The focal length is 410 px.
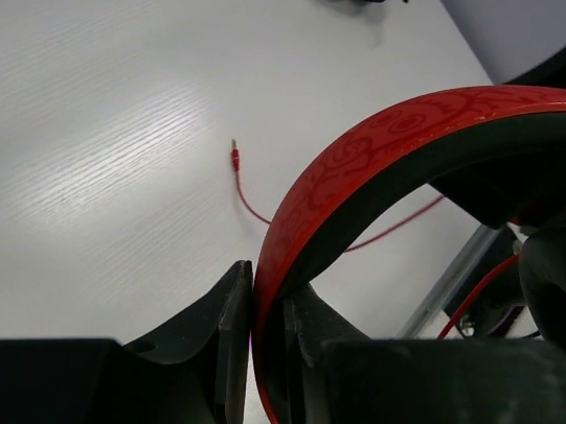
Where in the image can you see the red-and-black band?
(384, 146)

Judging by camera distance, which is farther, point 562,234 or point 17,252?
point 17,252

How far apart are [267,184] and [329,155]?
0.341 m

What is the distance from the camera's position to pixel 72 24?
39.7 centimetres

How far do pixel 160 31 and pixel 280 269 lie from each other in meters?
0.412

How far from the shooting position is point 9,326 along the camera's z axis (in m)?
0.316

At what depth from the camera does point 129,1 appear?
16.94 inches

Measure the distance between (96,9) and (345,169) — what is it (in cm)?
41.4

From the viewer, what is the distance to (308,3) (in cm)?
54.8

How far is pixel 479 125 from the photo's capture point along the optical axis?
0.317 feet

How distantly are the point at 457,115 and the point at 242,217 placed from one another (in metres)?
0.345

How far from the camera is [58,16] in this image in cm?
39.2

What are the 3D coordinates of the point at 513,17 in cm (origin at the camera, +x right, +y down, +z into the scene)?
(36.5, -30.9, 65.3)

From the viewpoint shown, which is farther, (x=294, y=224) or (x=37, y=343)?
(x=294, y=224)

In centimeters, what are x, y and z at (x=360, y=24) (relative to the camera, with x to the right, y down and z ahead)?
(11.0, -26.6, 58.6)

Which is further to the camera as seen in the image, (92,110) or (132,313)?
(92,110)

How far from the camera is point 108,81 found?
15.75 inches

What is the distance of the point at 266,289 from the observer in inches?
4.36
